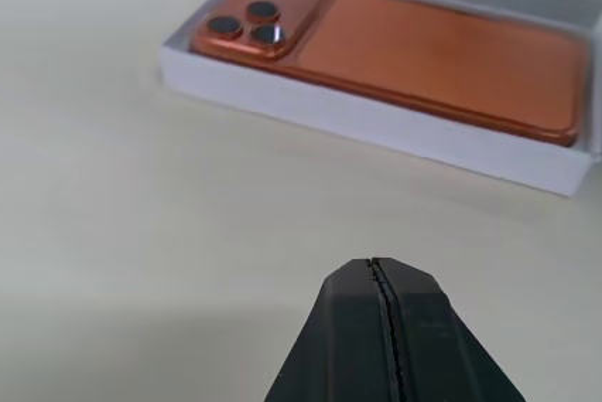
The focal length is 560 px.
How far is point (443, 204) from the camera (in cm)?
21.2
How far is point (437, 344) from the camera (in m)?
0.069
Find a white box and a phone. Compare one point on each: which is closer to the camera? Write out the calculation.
White box: pixel (556, 169), depth: about 20.6 cm
Phone: pixel (270, 27), depth: about 23.0 cm
Depths: 20.6 < 23.0
Answer: white box
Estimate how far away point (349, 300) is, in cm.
7.7
